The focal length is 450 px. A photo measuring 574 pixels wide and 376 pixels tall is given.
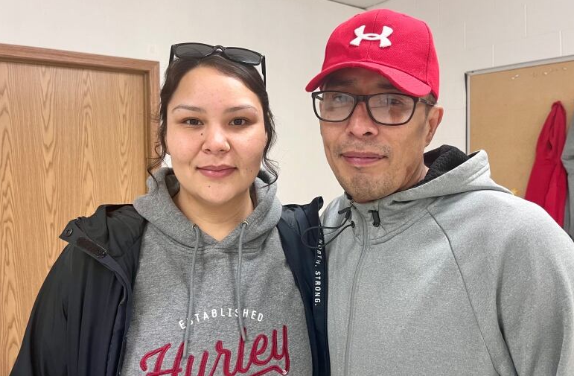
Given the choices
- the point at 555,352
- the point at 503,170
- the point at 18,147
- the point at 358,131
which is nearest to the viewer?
the point at 555,352

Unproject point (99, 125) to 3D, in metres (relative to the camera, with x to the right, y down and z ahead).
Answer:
(-1.05, -0.35, 2.55)

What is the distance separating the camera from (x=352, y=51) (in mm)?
1045

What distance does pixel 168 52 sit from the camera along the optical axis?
267 centimetres

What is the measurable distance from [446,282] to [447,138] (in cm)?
250

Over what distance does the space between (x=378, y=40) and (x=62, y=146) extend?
199 centimetres

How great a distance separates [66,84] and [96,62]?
20cm

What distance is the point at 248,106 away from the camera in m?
1.15

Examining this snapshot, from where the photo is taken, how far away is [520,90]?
2781 millimetres

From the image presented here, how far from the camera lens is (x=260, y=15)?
3.01m

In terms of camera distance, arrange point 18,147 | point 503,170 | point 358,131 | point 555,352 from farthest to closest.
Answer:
point 503,170 → point 18,147 → point 358,131 → point 555,352

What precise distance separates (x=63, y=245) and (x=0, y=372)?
701 millimetres

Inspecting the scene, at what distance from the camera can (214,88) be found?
112cm

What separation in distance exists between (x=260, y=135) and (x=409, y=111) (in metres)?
0.38

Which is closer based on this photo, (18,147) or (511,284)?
(511,284)

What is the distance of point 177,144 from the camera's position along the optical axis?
1.13m

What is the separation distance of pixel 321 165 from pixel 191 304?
242cm

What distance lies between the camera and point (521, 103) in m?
2.79

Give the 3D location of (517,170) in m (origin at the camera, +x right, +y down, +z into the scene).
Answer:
(1.43, -0.11, 2.83)

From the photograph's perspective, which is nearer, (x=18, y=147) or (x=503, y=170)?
(x=18, y=147)

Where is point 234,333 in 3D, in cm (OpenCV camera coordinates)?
(-12, 34, 107)

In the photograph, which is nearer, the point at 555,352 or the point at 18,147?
the point at 555,352

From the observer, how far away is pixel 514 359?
0.85m
